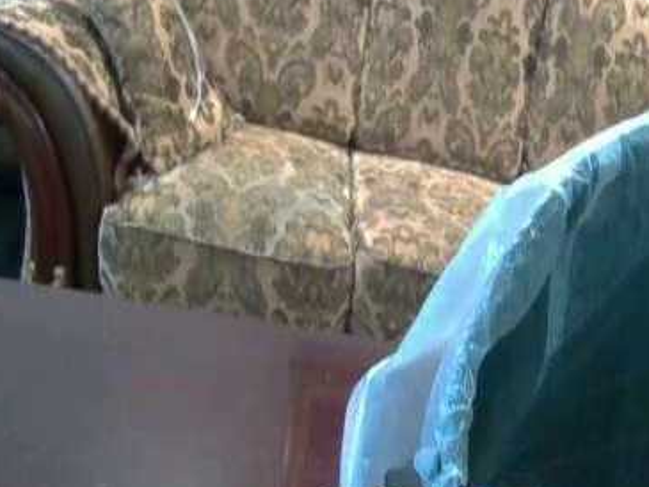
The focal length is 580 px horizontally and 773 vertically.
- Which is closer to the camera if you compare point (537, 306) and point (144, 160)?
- Point (537, 306) is closer.
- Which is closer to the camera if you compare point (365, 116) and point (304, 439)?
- Point (304, 439) is closer.
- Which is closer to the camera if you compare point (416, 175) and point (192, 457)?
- Point (192, 457) is closer.
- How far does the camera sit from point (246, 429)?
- About 67.6 centimetres.
